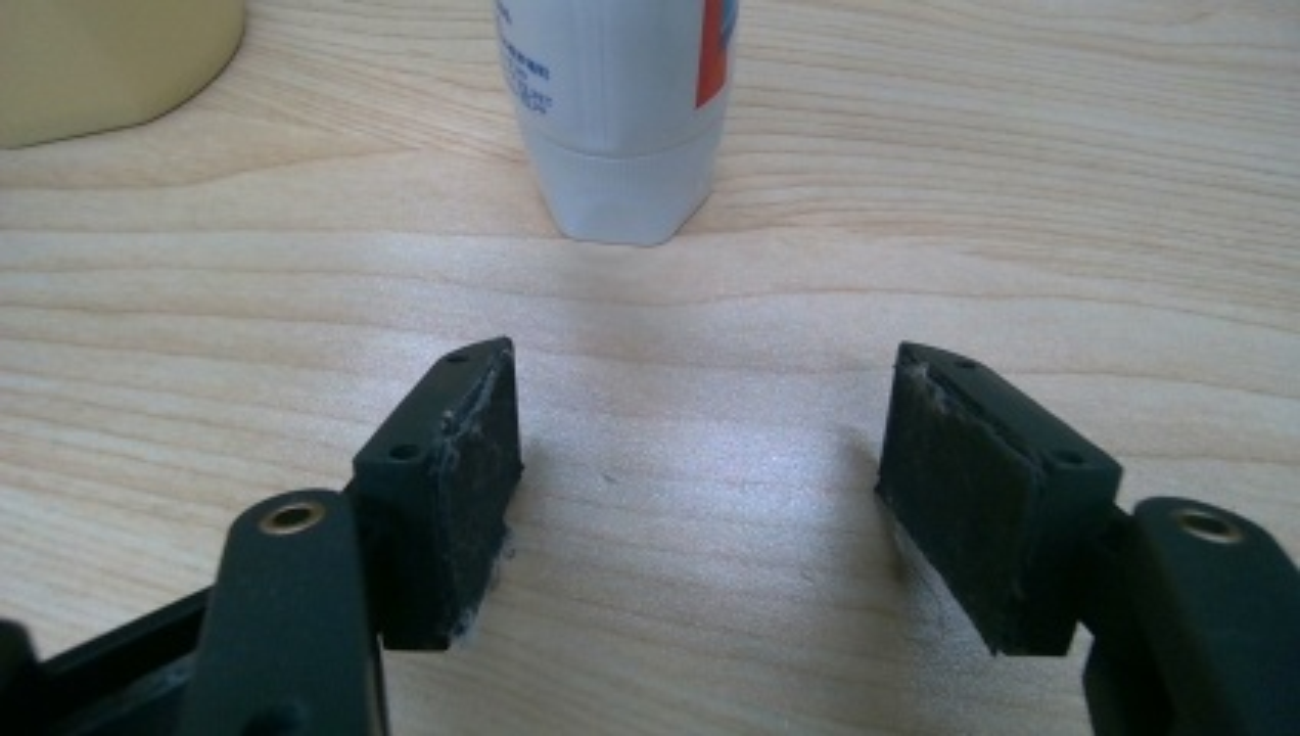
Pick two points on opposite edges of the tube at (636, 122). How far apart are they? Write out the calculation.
Physical span: about 3.3 cm
Edges: (519, 122), (722, 122)
Span in the image = 722 - 519 = 203 px
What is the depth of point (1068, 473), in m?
0.063
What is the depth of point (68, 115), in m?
0.136
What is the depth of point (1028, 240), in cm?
13.1
